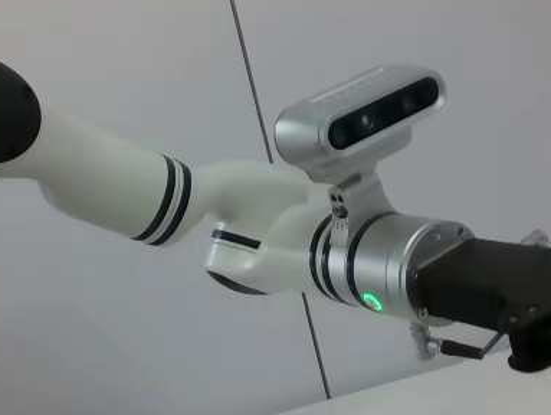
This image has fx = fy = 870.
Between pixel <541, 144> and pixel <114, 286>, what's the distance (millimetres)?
466
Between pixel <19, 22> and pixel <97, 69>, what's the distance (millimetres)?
83
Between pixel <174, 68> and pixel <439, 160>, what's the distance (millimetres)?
286
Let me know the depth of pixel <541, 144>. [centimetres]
92.4
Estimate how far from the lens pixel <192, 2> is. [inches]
33.8
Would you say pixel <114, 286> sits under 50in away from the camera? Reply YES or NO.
YES
